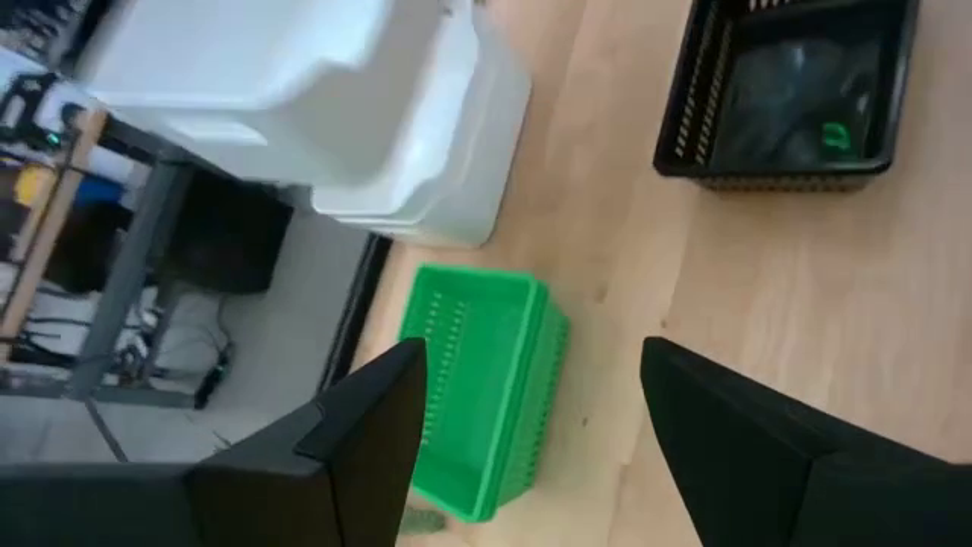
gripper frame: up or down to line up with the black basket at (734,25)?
up
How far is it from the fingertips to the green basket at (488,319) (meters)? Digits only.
0.294
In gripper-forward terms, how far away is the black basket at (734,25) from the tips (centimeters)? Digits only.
28.2
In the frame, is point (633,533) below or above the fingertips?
below
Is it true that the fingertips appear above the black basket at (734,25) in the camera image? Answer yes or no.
no
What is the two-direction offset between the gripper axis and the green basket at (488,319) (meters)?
left 0.013, then down 0.114
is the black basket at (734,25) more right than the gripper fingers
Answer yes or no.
yes
